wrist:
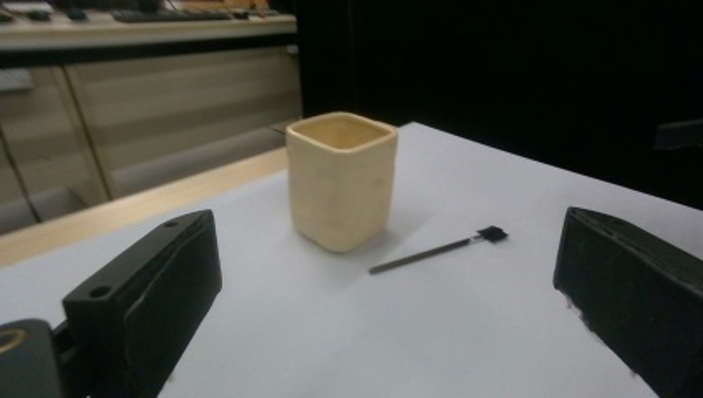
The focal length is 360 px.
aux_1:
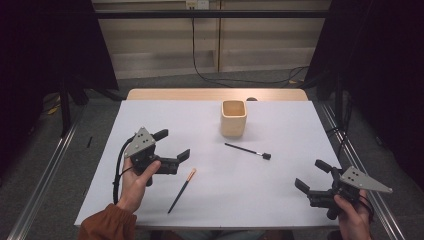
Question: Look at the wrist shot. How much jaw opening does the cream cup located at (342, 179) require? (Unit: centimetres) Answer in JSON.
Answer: {"answer_cm": 9.6}

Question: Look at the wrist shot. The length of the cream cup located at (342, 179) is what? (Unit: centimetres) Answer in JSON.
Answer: {"answer_cm": 14.0}

